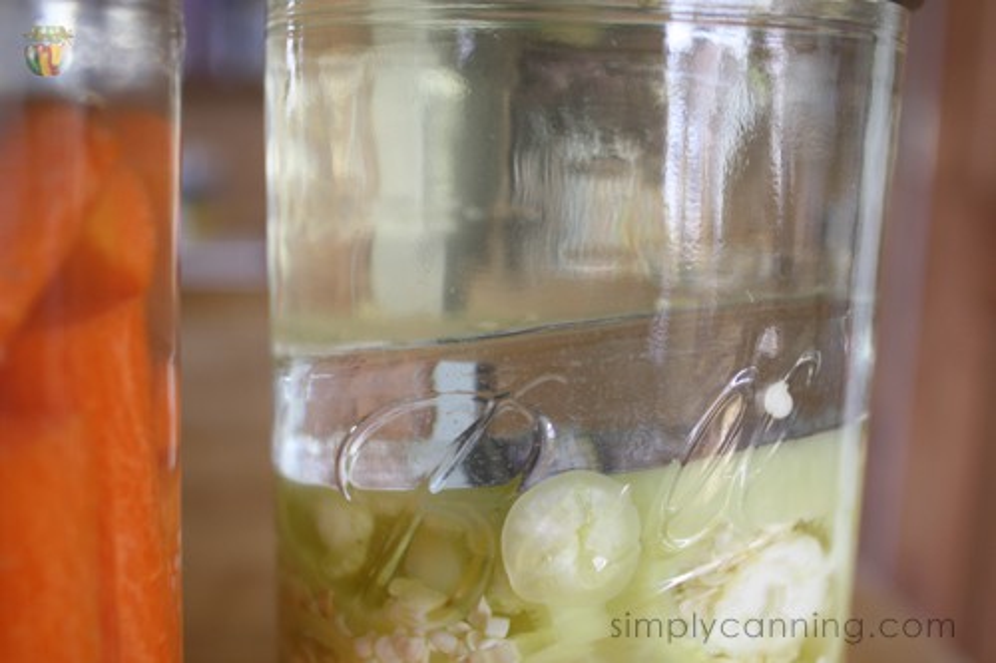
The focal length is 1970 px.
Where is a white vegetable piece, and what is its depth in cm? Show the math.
Position in the image: (572, 540)
Endpoints: (508, 580), (630, 500)
Span in the image = sqrt((630 - 508)^2 + (580 - 500)^2) = 146 px
Actual span: about 2.1 cm
Depth = focal length * actual span / span in the image = 1970 * 2.1 / 146 = 28.3 cm
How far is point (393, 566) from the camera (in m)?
0.292
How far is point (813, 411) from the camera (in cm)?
30.3
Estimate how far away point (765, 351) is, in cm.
29.5
